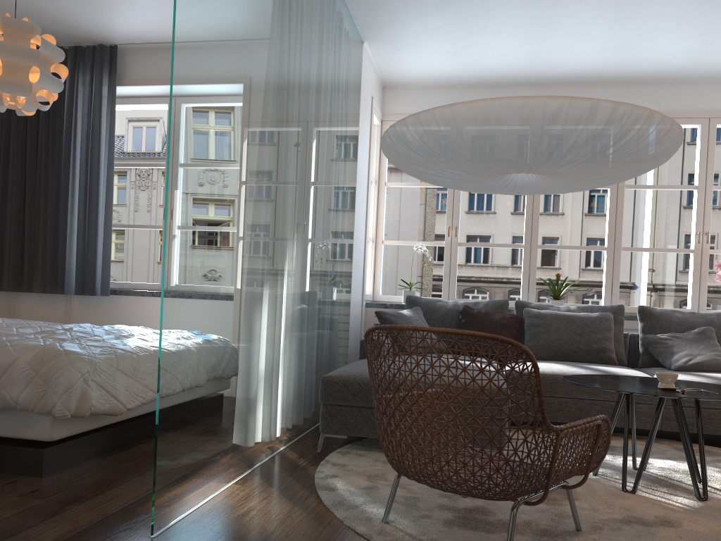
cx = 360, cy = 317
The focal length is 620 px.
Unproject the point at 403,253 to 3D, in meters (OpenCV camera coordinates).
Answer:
(4.39, -6.49, 63.08)

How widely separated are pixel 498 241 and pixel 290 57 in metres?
58.8

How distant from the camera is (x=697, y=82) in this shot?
17.0ft

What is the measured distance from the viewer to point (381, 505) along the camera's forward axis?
93.8 inches

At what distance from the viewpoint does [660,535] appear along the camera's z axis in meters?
2.22

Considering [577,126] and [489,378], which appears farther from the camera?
[577,126]

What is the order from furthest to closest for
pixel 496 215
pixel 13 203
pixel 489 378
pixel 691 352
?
pixel 496 215 → pixel 13 203 → pixel 691 352 → pixel 489 378

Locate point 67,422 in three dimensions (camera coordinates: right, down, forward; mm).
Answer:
(-1243, 445, 2639)

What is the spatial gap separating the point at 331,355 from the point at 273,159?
1.68 m

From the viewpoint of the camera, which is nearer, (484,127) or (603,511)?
(603,511)

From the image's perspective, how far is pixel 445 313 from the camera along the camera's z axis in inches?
194

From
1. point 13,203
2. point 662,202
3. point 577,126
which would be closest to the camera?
point 577,126

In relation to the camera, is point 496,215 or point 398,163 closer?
point 398,163

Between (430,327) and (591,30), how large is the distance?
3.52 meters

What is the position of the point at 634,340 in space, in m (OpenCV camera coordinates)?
(2.10, 0.18, 4.76)

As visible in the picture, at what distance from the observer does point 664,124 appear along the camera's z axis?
8.64ft

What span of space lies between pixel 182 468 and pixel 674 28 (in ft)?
14.1

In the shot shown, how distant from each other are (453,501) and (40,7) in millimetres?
4414

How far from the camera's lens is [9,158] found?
521 centimetres

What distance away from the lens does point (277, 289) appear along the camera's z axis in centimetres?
307

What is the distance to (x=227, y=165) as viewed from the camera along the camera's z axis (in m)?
2.41

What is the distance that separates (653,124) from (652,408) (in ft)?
6.35

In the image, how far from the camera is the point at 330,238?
407 cm
